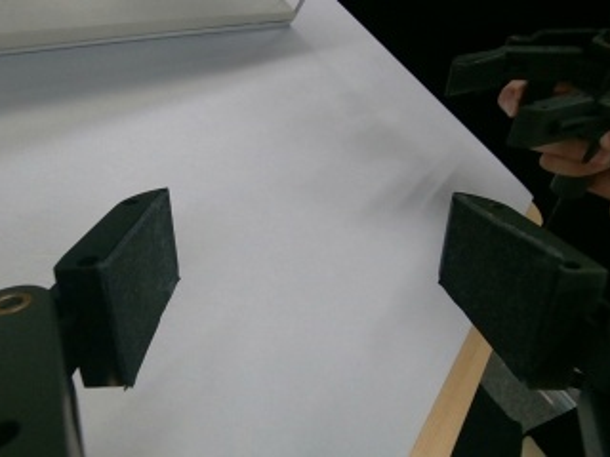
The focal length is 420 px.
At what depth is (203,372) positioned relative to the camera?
7.08 inches

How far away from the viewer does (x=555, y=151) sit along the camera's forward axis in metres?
0.304

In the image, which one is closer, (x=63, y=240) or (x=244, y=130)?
(x=63, y=240)

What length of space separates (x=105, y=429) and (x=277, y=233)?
13.5cm

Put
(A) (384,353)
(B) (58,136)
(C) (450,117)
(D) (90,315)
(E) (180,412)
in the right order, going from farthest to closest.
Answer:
(C) (450,117) → (A) (384,353) → (B) (58,136) → (E) (180,412) → (D) (90,315)

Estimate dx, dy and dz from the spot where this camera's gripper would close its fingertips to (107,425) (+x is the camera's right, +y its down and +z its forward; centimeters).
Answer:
(-7.3, 7.8, 4.2)

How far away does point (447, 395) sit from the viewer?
0.249 m

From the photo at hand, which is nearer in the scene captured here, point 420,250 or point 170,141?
point 170,141

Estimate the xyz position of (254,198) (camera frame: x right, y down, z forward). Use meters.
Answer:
(-0.031, -0.018, 0.254)

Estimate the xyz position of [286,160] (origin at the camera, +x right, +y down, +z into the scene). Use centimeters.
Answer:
(-1.3, -4.7, 29.0)

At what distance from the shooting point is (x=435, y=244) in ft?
1.074

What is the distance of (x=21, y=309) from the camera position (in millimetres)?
66

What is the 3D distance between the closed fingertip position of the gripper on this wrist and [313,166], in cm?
19.8

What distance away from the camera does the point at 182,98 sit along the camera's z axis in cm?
26.9

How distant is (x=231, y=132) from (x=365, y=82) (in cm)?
20.4

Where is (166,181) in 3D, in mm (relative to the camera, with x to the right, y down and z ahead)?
(-77, -26, 227)

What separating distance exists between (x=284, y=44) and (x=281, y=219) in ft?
0.677

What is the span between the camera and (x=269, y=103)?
318 mm

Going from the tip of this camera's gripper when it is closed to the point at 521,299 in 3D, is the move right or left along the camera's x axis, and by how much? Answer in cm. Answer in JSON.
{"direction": "right", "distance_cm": 4.4}

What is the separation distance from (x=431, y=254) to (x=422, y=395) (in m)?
0.114

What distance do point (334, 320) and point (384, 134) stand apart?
0.698ft

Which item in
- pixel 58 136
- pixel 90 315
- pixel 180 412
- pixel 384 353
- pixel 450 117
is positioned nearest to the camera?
pixel 90 315

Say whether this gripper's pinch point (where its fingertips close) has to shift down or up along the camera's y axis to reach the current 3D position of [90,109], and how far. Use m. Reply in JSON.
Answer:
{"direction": "up", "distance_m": 0.062}

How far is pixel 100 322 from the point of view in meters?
0.074

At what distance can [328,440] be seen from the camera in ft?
0.634

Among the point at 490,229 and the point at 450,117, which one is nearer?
the point at 490,229

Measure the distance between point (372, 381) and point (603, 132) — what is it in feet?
0.620
